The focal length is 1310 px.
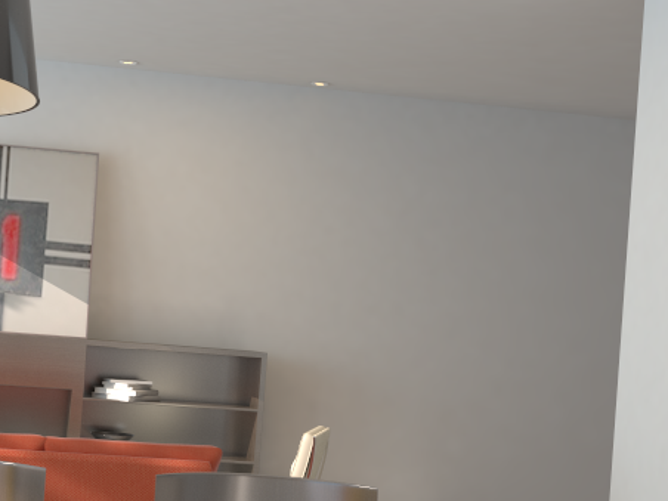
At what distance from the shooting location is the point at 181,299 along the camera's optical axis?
9537 mm

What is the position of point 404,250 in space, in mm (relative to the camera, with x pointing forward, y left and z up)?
(9971, -518, -4)

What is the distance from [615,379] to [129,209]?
3.96 metres

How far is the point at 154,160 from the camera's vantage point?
9.54 metres

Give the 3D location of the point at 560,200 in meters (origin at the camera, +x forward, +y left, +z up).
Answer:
(10.30, -1.72, 0.38)

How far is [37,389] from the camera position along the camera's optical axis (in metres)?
8.59

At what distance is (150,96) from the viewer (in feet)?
31.3

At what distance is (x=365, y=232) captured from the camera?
991 cm

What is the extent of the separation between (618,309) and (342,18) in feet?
12.6

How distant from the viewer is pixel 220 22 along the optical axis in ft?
26.2

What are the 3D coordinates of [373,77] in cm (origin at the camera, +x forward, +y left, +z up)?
(938, -27, 121)

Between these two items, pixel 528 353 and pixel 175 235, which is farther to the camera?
pixel 528 353

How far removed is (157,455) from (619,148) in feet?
21.6

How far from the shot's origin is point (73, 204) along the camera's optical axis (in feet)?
30.1

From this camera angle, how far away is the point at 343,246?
9.86 metres

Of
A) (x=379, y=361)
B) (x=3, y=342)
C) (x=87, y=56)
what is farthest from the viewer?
(x=379, y=361)

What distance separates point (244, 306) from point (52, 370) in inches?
64.8

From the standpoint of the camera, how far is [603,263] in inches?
408

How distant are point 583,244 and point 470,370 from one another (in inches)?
51.6

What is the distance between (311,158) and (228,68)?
975mm

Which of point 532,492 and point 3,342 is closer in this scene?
point 3,342

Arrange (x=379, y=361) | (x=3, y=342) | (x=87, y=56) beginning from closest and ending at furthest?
(x=3, y=342) < (x=87, y=56) < (x=379, y=361)

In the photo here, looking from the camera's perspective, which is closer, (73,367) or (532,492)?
(73,367)
